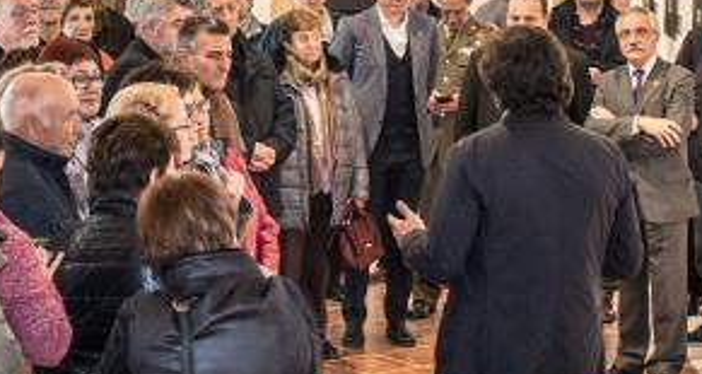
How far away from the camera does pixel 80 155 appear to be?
26.9ft

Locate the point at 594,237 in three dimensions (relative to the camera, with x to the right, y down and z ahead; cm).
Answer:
(67, 14, 699)

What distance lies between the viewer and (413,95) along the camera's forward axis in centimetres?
1219

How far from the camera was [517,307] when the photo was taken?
22.6ft

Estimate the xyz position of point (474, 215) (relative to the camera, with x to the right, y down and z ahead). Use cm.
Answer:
(34, 8, 688)

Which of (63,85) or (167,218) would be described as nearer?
(167,218)

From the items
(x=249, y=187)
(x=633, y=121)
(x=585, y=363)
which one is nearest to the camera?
(x=585, y=363)

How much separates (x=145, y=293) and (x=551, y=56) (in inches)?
68.9

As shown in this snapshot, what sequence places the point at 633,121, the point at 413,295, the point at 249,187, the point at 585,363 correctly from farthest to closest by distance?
the point at 413,295 → the point at 633,121 → the point at 249,187 → the point at 585,363

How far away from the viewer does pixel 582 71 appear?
1169 cm

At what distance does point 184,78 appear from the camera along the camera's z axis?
806cm

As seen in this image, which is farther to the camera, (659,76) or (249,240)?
(659,76)

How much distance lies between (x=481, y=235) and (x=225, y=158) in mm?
1790

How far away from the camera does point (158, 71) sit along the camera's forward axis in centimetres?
805

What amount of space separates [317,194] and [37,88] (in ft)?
14.4

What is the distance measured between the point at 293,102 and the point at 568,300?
4.17 m

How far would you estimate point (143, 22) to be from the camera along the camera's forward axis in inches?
406

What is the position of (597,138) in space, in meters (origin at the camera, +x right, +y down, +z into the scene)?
(0.69, -0.13, 7.05)

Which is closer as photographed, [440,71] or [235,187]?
[235,187]

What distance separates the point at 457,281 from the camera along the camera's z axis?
6.96 m

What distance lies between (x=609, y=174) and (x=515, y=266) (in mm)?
395

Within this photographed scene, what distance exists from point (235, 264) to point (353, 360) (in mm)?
6482

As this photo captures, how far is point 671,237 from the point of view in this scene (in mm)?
11223
